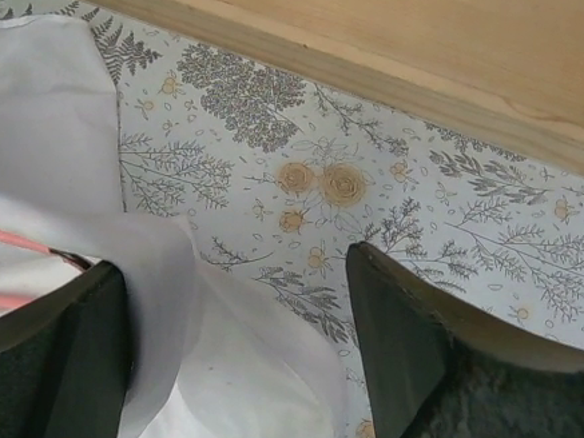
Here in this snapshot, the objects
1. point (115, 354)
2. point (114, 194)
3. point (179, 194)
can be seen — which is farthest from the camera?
point (179, 194)

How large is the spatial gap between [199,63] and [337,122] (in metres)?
0.137

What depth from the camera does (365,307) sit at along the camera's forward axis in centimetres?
13.2

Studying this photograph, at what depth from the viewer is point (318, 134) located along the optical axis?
0.465 metres

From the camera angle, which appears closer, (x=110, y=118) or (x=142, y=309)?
(x=142, y=309)

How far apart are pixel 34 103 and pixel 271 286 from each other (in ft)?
0.806

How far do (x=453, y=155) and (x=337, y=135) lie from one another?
0.343 feet

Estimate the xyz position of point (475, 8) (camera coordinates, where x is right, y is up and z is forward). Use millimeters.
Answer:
(177, 204, 508)

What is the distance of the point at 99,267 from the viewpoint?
0.116 metres

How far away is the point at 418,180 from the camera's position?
0.464 meters

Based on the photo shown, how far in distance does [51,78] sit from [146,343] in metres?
0.376

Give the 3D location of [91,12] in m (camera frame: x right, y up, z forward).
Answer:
(-0.191, 0.196, 0.472)

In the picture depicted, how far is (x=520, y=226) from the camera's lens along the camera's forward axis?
0.464 m

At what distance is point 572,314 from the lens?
0.449 metres

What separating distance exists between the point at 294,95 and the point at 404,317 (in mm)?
395

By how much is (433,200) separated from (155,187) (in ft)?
0.782

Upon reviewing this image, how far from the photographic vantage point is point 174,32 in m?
0.475

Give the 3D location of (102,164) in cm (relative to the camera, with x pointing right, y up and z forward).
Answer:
(-15.3, 4.3, 40.9)

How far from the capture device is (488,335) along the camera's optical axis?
0.272 ft

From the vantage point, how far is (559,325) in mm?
446

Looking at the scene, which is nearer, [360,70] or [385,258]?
[385,258]

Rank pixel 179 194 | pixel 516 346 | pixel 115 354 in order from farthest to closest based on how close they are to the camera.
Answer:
pixel 179 194, pixel 115 354, pixel 516 346

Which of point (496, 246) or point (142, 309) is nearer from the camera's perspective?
point (142, 309)
